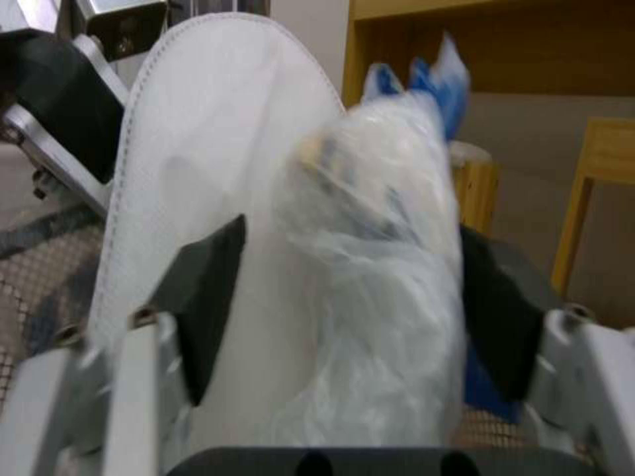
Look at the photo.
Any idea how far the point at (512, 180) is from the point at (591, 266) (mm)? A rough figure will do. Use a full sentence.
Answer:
Going straight from the point at (512, 180) to the point at (591, 266) covers 328 millimeters.
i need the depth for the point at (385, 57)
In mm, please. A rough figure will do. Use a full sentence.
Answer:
The camera sees the point at (385, 57) at a depth of 1151 millimeters.
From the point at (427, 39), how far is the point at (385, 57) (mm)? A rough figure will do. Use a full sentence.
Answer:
A string stretched from the point at (427, 39) to the point at (385, 57) would measure 167 millimeters.
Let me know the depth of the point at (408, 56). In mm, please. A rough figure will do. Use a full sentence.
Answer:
In this image, the depth of the point at (408, 56) is roughly 1191 millimeters.
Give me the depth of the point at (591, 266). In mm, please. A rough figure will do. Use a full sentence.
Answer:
The distance between the lens and the point at (591, 266) is 1065 millimeters.
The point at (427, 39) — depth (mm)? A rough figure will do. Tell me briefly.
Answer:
The depth of the point at (427, 39) is 1165 millimeters.
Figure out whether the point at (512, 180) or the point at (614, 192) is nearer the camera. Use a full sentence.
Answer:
Comparing the point at (614, 192) with the point at (512, 180), the nearer to the camera is the point at (614, 192).
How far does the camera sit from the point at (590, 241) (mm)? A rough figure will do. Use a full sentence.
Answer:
The point at (590, 241) has a depth from the camera of 1059 millimeters.
